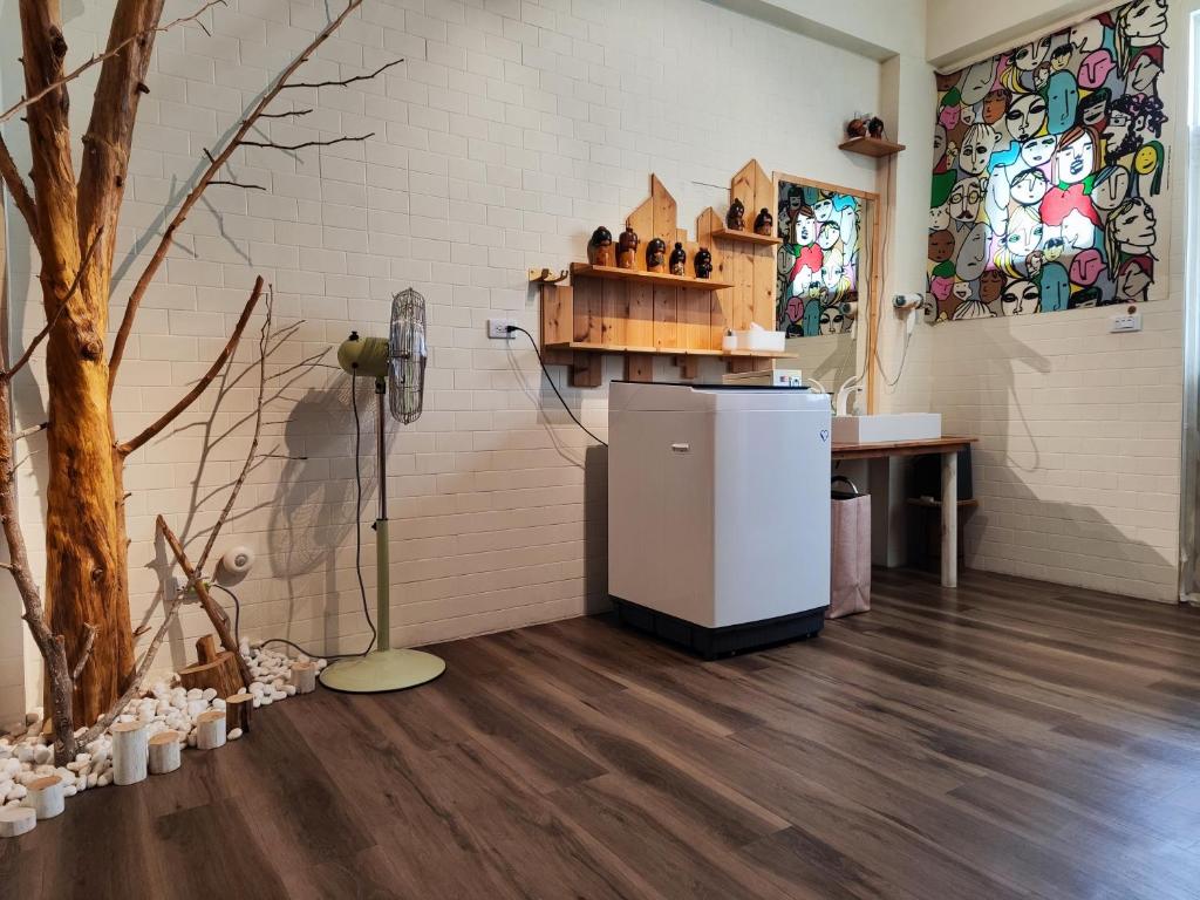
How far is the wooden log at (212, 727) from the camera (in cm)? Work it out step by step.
Edges: (210, 709), (210, 750)
Actual size ≈ 11.4 cm
Size in pixels = 750 − 709 = 41 px
Focal length ≈ 780 px
Depth = focal length × actual size ÷ size in pixels = 780 × 11.4 ÷ 41 = 216.9 cm
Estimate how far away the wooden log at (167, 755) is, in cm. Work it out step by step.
Edges: (165, 730), (165, 774)
Actual size ≈ 11.5 cm
Size in pixels = 774 − 730 = 44 px
Depth = focal length × actual size ÷ size in pixels = 780 × 11.5 ÷ 44 = 203.9 cm
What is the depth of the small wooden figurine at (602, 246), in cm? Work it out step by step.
Edges: (602, 225), (602, 266)
Actual size ≈ 17.7 cm
Size in pixels = 266 − 225 = 41 px
Depth = focal length × actual size ÷ size in pixels = 780 × 17.7 ÷ 41 = 336.7 cm
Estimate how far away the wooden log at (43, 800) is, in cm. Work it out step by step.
Edges: (46, 775), (46, 819)
Actual size ≈ 10.6 cm
Size in pixels = 819 − 775 = 44 px
Depth = focal length × actual size ÷ size in pixels = 780 × 10.6 ÷ 44 = 187.9 cm
